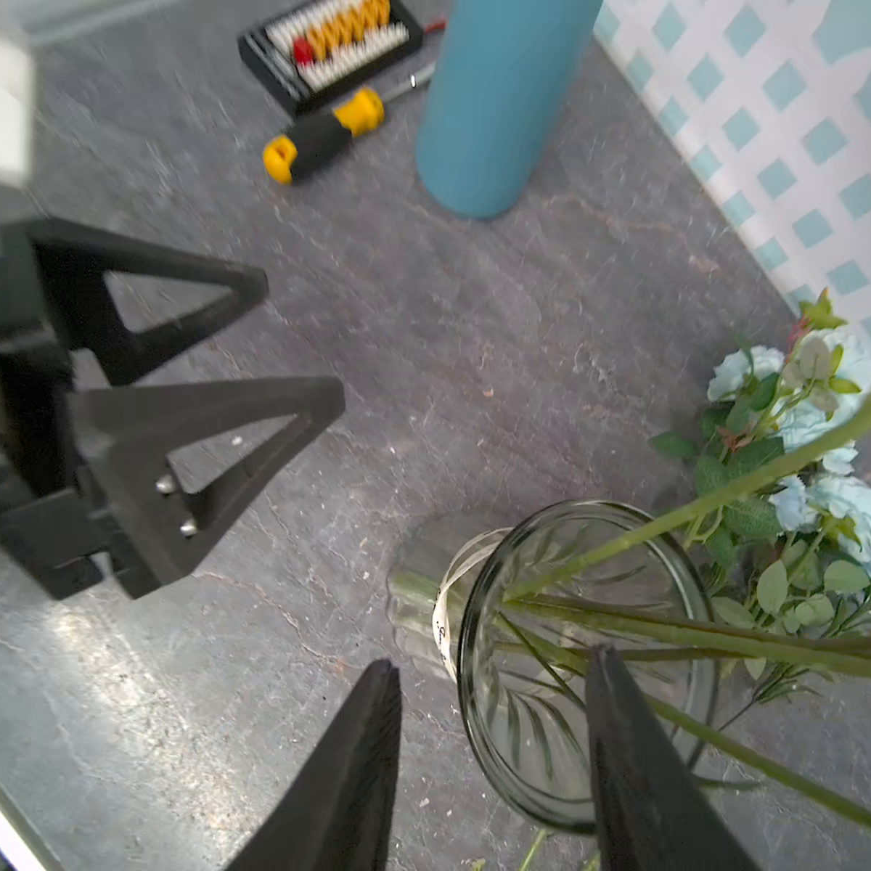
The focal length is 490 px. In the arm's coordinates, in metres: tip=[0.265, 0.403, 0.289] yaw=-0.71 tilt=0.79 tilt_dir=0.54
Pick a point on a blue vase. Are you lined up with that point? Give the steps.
Blue vase: pixel (512, 43)
Going straight down, the gripper lands at: (369, 606)
Offset right in the image ≈ 0.048 m
Offset up in the image ≈ 0.301 m
Image right, in the arm's axes = (cos(yaw), sin(yaw)) = (cos(-0.71), sin(-0.71)) = (0.758, -0.652)
Image up, in the arm's axes = (-sin(yaw), cos(yaw)) = (0.652, 0.758)
Move = offset right · image right + offset up · image up = 0.048 · (0.758, -0.652) + 0.301 · (0.652, 0.758) = (0.233, 0.197) m
Target = tip + move = (0.265, 0.403) + (0.233, 0.197) = (0.498, 0.600) m
Length of the move = √(0.233² + 0.197²) = 0.305 m
Lined up (within 0.02 m)? 0.305 ≥ 0.02, so no
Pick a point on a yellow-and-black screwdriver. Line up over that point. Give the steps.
Yellow-and-black screwdriver: pixel (319, 134)
Going straight down, the gripper lands at: (369, 606)
Offset right in the image ≈ -0.064 m
Offset up in the image ≈ 0.321 m
Image right, in the arm's axes = (cos(yaw), sin(yaw)) = (cos(-0.71), sin(-0.71)) = (0.758, -0.652)
Image up, in the arm's axes = (-sin(yaw), cos(yaw)) = (0.652, 0.758)
Move = offset right · image right + offset up · image up = -0.064 · (0.758, -0.652) + 0.321 · (0.652, 0.758) = (0.161, 0.285) m
Target = tip + move = (0.265, 0.403) + (0.161, 0.285) = (0.426, 0.688) m
Length of the move = √(0.161² + 0.285²) = 0.327 m
Already lined up (within 0.02 m)? 0.327 ≥ 0.02, so no
